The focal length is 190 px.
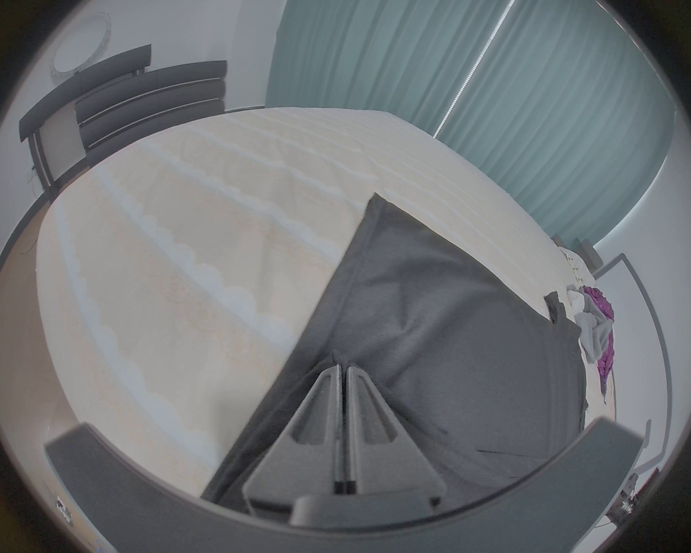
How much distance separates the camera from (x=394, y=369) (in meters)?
0.11

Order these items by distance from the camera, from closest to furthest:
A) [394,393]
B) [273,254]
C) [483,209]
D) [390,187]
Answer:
[394,393], [273,254], [390,187], [483,209]

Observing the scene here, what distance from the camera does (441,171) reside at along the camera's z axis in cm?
41.4

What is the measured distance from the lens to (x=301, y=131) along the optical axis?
0.942 ft

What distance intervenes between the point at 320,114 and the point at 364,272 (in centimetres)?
52.5

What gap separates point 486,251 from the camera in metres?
0.25

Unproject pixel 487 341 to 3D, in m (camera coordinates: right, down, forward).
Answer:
(0.140, 0.064, 0.150)

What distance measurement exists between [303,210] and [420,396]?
17.8 cm

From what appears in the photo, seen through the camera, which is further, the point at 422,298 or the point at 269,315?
the point at 422,298

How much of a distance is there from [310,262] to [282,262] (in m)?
0.02

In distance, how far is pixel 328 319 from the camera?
11.6 cm

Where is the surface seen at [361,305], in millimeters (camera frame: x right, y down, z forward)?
(12, 20, 128)

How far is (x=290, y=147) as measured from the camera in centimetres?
23.8

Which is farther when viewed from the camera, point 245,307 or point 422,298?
point 422,298

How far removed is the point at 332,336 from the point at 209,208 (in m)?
0.15

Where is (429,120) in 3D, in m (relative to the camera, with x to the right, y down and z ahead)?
(0.632, -1.169, 1.056)

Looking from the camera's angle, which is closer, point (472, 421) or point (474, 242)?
point (472, 421)

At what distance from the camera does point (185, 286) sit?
0.10 metres

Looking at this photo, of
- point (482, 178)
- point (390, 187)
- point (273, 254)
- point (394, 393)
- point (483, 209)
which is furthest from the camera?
point (482, 178)

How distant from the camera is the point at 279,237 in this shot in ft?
0.46

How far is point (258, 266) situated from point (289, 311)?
3.9 cm

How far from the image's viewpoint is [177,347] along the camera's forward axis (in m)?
0.08

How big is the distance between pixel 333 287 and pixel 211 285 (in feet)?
0.27
